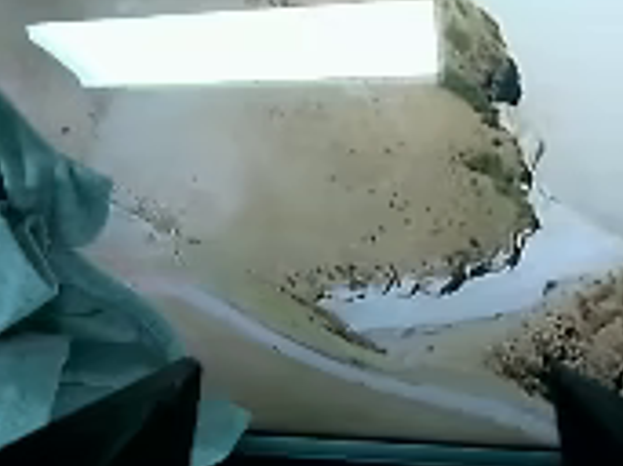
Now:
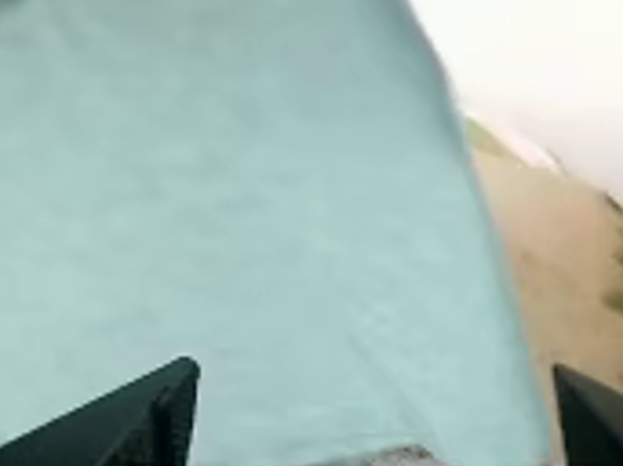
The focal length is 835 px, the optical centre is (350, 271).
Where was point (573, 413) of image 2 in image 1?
on the gripper
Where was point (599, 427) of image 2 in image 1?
on the gripper
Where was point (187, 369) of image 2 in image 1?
on the gripper
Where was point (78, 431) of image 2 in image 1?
on the gripper
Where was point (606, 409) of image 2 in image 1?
on the gripper
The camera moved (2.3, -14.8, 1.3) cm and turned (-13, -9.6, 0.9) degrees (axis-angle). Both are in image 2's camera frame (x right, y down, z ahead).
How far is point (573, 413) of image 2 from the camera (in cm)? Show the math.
Match in image 1: it moves with the camera, so can't triangulate
Depth ~ 15.1 cm
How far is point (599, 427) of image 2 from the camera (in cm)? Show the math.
Match in image 1: it moves with the camera, so can't triangulate
Depth ~ 13.9 cm
